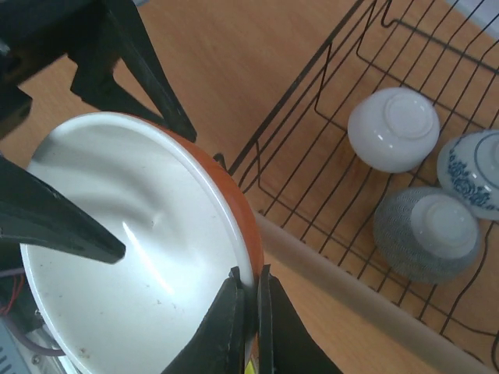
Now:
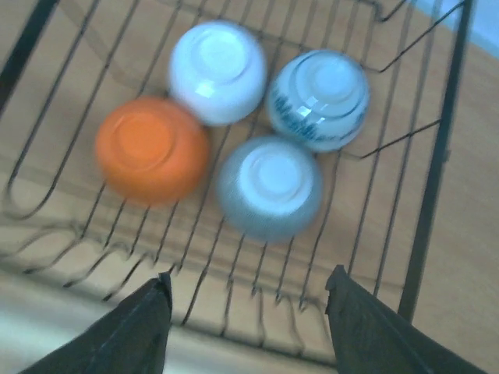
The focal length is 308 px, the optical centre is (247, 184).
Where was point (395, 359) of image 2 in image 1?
on the gripper
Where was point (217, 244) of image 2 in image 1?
[361, 269]
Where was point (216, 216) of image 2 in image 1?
[365, 244]
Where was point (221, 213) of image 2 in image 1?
[369, 243]
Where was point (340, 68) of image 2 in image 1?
out of view
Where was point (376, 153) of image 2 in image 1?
out of view
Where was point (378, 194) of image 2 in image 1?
out of view
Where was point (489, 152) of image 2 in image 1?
out of view
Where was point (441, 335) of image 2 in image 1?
out of view
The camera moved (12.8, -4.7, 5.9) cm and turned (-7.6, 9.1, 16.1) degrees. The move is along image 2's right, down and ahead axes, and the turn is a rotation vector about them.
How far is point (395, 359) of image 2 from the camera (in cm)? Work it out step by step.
Same point in image 1: it moves with the camera, so can't triangulate
Depth ≈ 5.4 cm
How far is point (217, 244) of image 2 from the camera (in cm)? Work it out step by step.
Same point in image 1: (361, 269)
Lens distortion: small
Without the rotation = (361, 269) rotated by (7.6, -9.1, -16.1) degrees = (319, 198)
Parallax in x = 319 - 217 = 102 px
Pixels from centre = 319 - 247 = 72 px
Depth = (focal length * move right - pixels from centre * move ahead) / parallax = (308 * 12.8 - 72 * 5.9) / 102 = (3942.4 - 424.8) / 102 = 3517.6 / 102 = 34.5 cm
